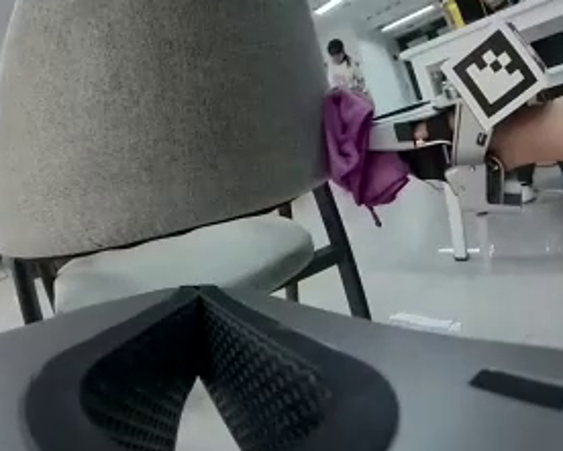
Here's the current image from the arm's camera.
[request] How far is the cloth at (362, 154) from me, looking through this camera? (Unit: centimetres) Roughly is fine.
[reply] ~33 centimeters
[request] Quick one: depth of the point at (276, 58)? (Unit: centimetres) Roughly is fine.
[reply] ~24 centimeters
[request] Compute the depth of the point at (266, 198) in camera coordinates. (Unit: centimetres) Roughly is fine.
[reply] ~28 centimeters
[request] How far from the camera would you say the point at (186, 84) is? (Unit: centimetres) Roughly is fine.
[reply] ~20 centimeters
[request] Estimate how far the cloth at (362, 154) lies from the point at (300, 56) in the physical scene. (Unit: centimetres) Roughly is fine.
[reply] ~12 centimeters
